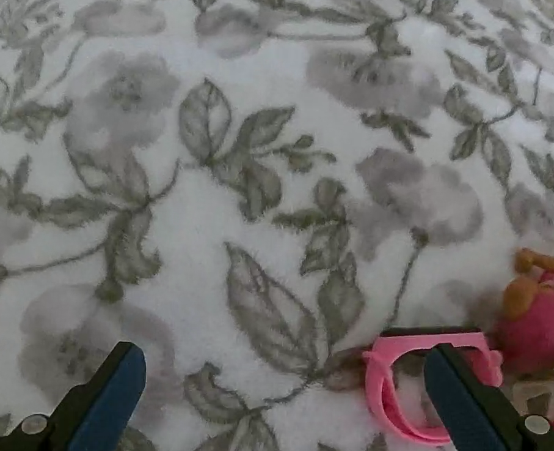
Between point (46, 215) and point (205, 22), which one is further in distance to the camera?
point (205, 22)

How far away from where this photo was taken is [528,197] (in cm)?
17.6

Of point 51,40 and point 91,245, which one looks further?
point 51,40

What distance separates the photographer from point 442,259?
0.521 ft

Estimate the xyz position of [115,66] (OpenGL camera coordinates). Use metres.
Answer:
(-0.088, 0.088, -0.179)

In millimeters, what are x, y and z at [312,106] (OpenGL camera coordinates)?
(17, 58, -178)

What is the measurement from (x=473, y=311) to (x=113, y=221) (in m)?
0.165

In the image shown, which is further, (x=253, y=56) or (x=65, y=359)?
(x=253, y=56)

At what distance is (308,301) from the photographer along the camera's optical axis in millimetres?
148

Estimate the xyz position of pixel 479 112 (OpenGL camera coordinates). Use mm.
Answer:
(116, 66, -187)

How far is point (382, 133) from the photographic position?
178 mm

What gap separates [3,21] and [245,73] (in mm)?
204

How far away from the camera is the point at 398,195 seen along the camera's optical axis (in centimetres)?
16.7

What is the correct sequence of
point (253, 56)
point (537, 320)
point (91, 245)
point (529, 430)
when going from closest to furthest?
point (529, 430)
point (537, 320)
point (91, 245)
point (253, 56)

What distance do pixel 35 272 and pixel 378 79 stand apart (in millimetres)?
192

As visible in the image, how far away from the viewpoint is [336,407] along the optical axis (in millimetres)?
134

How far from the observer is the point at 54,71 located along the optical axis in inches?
6.97

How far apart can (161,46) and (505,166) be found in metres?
0.202

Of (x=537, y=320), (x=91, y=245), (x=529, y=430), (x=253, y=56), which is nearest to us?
(x=529, y=430)

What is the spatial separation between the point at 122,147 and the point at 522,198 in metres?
0.208

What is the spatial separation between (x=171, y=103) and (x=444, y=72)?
0.159 meters

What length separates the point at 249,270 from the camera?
15.0cm

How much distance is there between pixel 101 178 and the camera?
157mm
